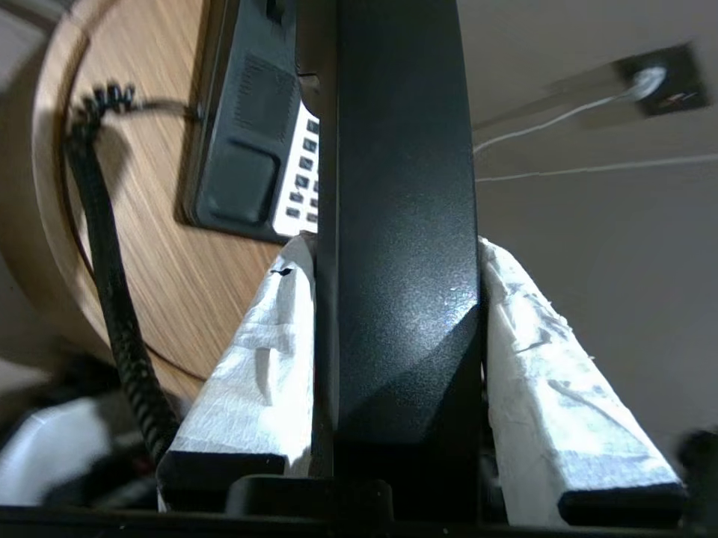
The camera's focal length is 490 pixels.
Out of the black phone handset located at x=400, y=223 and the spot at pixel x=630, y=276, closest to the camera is the black phone handset located at x=400, y=223.
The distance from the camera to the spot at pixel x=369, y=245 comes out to 98 millimeters.
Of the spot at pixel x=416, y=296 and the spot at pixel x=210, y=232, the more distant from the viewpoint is the spot at pixel x=210, y=232.
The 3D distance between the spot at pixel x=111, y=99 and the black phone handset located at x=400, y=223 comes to 297 millimeters.
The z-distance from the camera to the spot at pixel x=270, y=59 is 363 millimeters.
